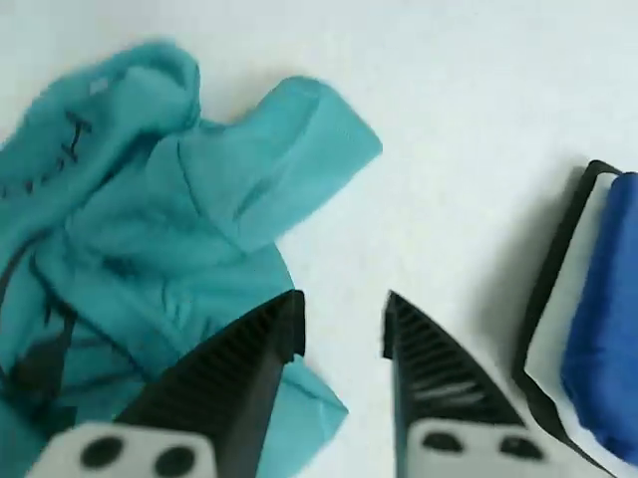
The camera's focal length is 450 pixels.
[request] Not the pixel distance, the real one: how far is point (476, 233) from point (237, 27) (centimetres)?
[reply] 18.1 centimetres
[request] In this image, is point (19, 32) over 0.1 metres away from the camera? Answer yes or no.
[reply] Yes
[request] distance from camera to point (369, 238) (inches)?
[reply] 9.9 inches
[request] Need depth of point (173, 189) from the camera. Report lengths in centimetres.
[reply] 22.5 centimetres
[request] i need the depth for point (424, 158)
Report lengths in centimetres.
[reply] 26.1 centimetres
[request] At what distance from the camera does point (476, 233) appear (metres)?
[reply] 0.258 metres
